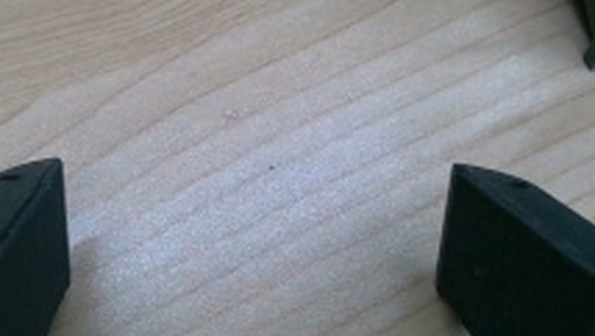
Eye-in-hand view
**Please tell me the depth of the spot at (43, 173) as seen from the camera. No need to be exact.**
3 in

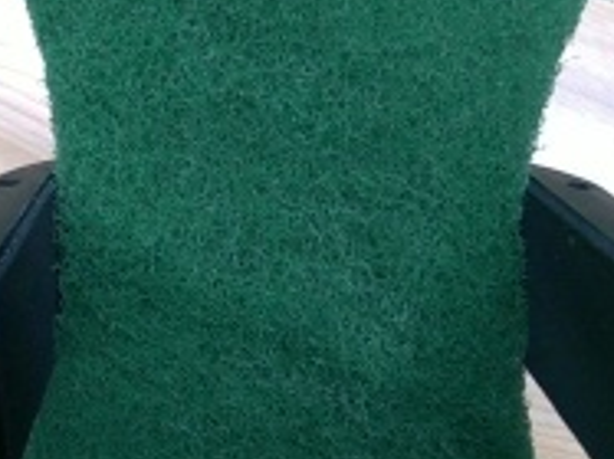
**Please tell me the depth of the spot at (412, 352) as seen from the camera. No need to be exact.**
3 in

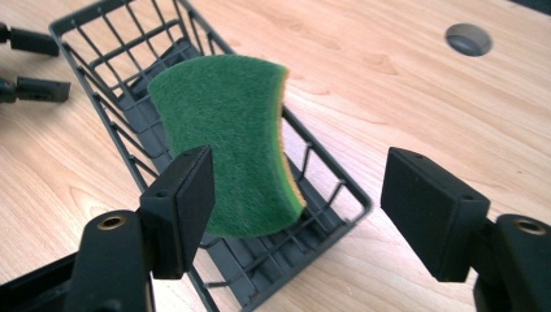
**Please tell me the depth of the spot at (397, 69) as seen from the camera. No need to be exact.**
12 in

